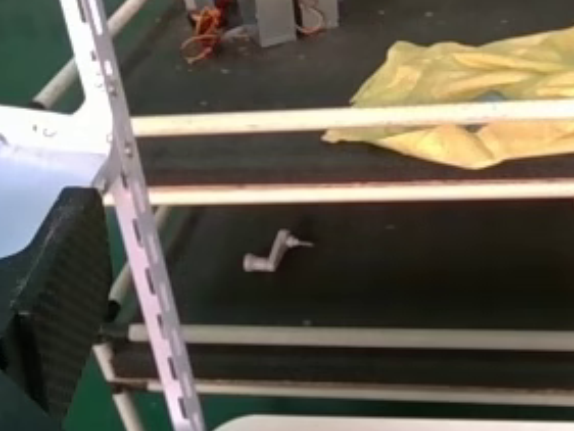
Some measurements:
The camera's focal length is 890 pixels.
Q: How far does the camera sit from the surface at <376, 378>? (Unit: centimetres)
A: 132.9 centimetres.
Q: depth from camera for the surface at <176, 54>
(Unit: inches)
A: 66.1 inches.
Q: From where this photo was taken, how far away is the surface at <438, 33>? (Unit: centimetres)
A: 168.4 centimetres.
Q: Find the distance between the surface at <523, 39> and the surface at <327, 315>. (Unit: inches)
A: 23.5 inches.
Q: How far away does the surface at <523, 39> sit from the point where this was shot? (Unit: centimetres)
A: 153.4 centimetres.
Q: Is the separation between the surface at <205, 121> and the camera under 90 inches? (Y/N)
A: Y.
